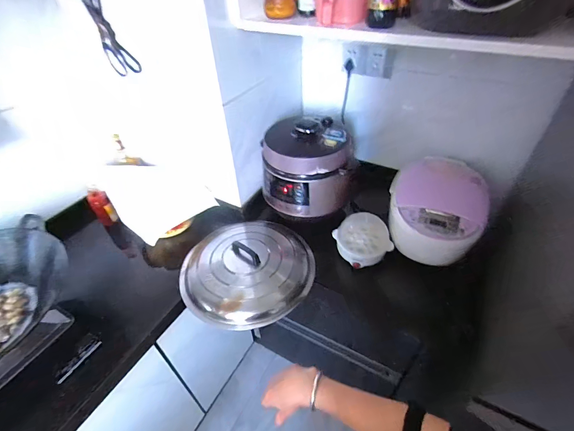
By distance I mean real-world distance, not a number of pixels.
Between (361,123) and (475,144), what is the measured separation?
1.262 ft

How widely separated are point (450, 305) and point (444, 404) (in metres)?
0.317

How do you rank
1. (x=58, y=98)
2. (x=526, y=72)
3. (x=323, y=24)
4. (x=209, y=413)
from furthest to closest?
(x=209, y=413) > (x=58, y=98) > (x=526, y=72) > (x=323, y=24)

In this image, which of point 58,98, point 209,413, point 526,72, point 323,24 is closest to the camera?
point 323,24

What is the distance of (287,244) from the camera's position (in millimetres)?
929

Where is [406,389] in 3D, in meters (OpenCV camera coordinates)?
(0.397, 0.582, 1.014)

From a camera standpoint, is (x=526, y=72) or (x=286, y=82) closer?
(x=526, y=72)

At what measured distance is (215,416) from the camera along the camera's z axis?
123.8 cm

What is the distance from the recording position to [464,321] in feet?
2.846

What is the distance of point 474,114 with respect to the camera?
0.971 m

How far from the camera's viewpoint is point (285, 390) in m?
0.461

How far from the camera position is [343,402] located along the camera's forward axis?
417 mm

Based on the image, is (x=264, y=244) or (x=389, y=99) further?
(x=389, y=99)

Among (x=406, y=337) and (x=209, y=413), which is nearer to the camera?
(x=406, y=337)

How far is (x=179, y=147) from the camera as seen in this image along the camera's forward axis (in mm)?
1146

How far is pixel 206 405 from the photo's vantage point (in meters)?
1.228

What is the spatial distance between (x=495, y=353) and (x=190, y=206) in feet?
3.243

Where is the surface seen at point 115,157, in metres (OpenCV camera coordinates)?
(-0.629, -0.214, 1.115)

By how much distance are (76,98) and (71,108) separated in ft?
0.117

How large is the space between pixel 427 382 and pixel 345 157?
0.759 metres

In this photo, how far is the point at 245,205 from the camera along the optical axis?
1.028 metres

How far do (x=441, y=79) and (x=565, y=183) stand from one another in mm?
451

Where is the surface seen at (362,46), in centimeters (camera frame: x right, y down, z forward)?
(23.8, -53.1, 95.6)
